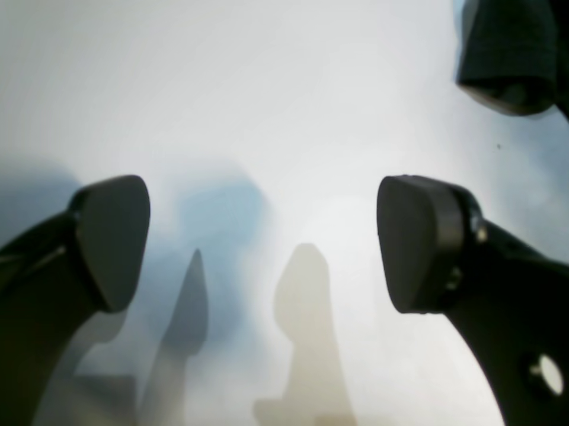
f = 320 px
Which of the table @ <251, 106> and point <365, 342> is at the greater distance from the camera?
The table @ <251, 106>
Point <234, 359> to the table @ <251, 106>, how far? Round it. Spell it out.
Thirteen centimetres
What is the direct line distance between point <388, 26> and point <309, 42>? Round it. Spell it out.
Five centimetres
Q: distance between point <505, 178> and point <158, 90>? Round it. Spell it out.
Twenty centimetres
